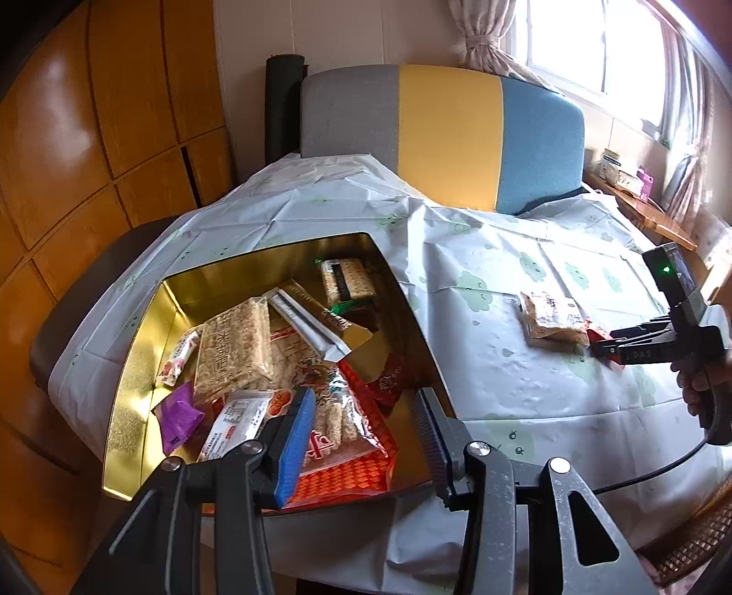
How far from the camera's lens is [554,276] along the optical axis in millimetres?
349

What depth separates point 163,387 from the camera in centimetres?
24.1

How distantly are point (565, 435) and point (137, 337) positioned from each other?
43.0cm

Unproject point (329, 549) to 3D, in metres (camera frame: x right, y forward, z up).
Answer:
(-0.024, 0.149, -0.163)

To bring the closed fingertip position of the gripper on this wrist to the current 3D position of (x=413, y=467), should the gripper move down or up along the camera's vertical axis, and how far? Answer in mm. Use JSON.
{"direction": "down", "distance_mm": 75}

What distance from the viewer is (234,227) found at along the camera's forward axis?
0.481 meters

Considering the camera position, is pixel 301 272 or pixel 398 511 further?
pixel 301 272

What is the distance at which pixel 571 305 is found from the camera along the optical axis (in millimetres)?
273

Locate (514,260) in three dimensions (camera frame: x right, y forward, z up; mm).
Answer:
(224, 370, 88)

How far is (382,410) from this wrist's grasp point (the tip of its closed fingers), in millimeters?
93

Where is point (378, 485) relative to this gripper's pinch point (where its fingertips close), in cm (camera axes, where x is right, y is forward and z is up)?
(0.9, 1.1, -6.0)

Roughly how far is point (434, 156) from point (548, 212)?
466 millimetres

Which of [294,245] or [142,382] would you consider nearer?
[142,382]

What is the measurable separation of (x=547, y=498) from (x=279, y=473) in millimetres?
76

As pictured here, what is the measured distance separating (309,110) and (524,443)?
1.151 metres

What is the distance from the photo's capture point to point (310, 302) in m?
0.271

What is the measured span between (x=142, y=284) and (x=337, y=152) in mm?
818

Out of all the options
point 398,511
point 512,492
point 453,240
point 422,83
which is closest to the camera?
point 512,492

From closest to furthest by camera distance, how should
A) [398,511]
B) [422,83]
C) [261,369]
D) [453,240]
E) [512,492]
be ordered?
[512,492]
[398,511]
[261,369]
[453,240]
[422,83]

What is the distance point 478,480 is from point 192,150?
137.7 centimetres

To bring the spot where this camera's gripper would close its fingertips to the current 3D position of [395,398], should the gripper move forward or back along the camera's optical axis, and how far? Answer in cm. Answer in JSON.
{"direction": "forward", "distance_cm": 8.9}

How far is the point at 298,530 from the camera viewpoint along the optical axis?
0.159m

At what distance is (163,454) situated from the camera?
0.621 ft

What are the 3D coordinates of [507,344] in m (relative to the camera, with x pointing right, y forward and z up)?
(0.148, 0.262, -0.026)

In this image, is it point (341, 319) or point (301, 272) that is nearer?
point (341, 319)

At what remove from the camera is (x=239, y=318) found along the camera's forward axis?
0.265m

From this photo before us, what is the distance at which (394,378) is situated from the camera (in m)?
0.221
